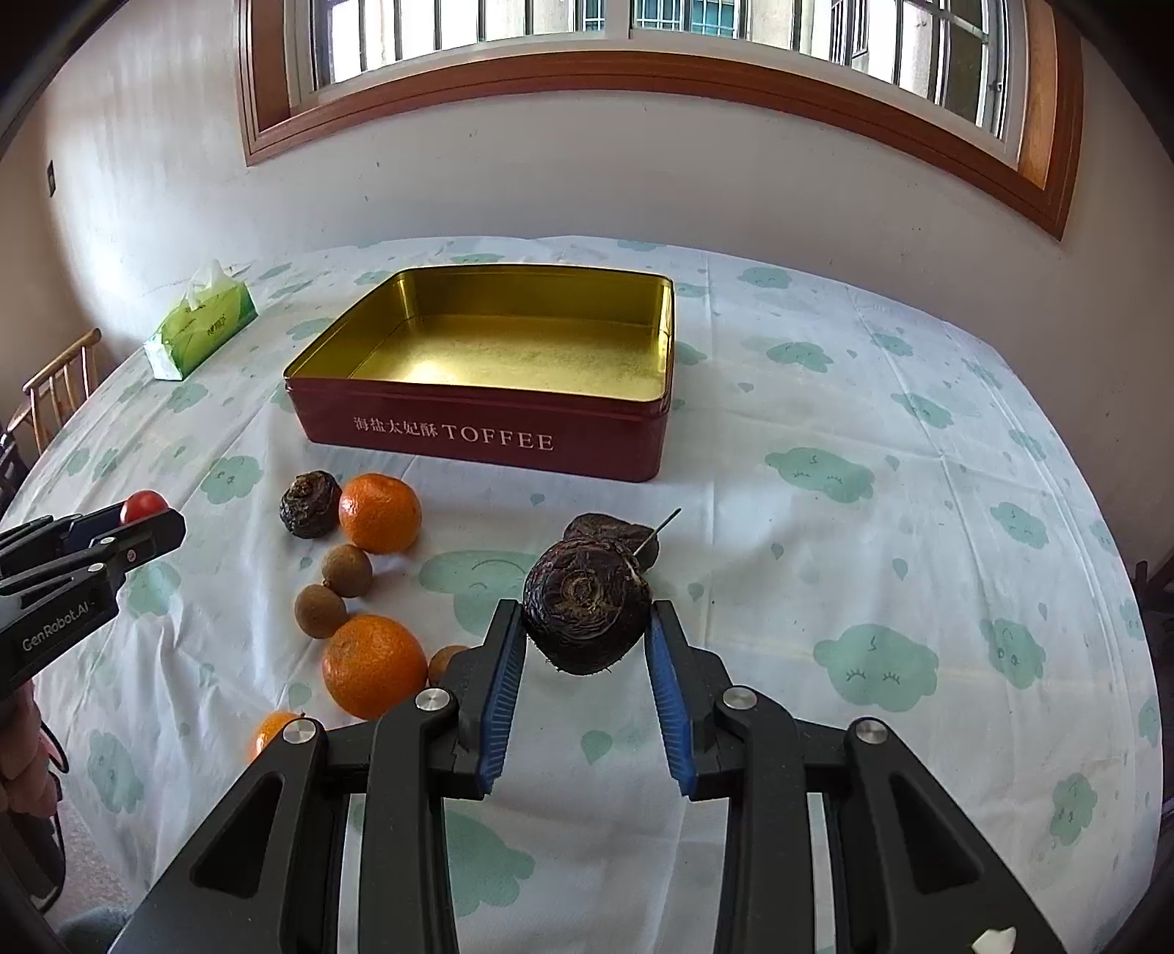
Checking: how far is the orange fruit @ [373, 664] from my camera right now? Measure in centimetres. 13.8
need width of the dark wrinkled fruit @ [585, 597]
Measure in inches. 1.3
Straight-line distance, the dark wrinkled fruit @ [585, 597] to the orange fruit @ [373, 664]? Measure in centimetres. 8.5
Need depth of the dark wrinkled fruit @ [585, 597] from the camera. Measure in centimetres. 11.2
